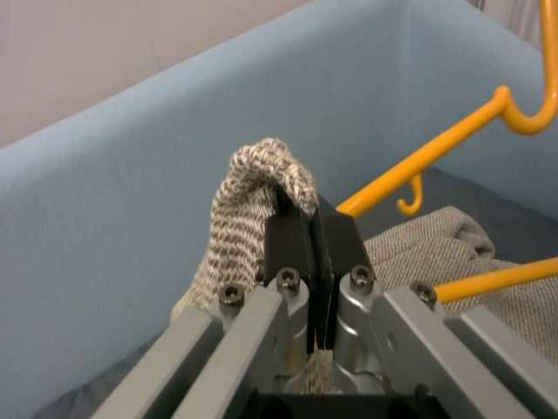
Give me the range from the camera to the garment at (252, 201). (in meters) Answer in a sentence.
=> The camera is 0.138 m from the garment at (252, 201).
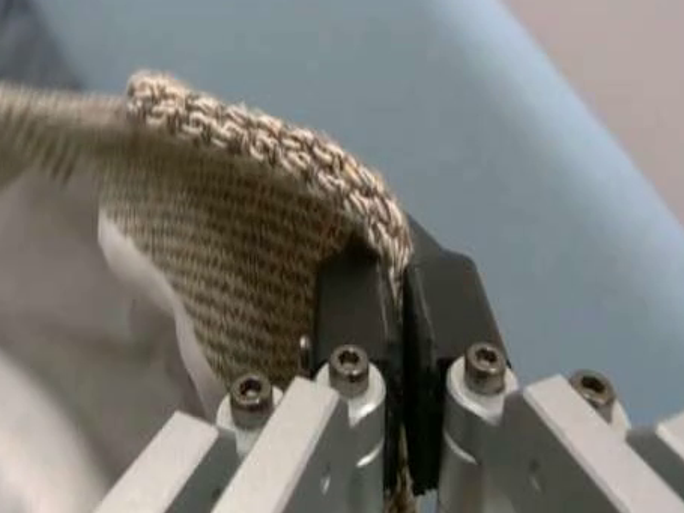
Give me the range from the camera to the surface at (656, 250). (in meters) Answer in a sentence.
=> The camera is 0.412 m from the surface at (656, 250).
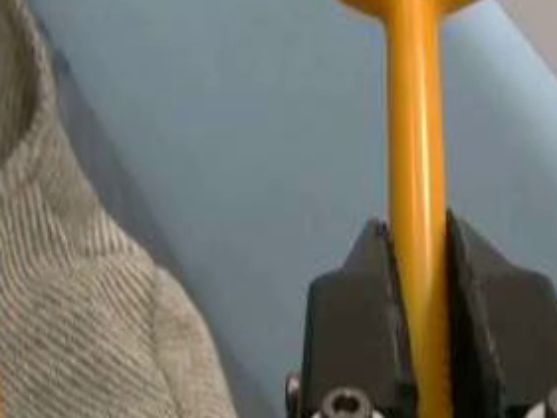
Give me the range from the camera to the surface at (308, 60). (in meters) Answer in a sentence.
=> The camera is 0.690 m from the surface at (308, 60).
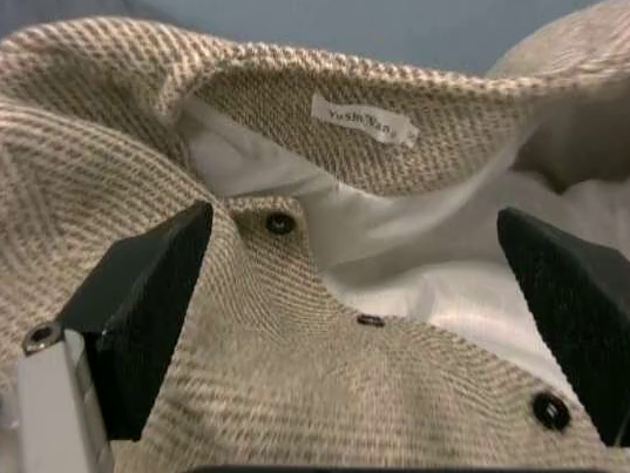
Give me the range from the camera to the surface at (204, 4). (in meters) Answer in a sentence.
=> The camera is 0.534 m from the surface at (204, 4).
